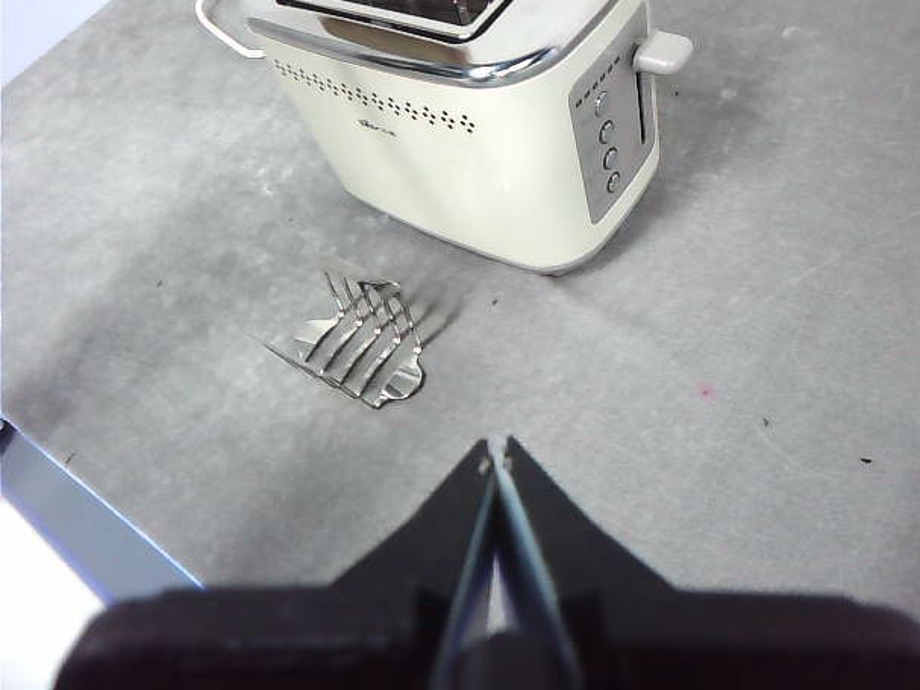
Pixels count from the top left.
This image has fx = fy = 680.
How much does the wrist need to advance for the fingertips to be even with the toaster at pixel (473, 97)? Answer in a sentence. Ignoring sideways offset, the toaster at pixel (473, 97) is ahead of the fingertips along the gripper's pointing direction by 267 millimetres.
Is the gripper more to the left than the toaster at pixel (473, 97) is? no
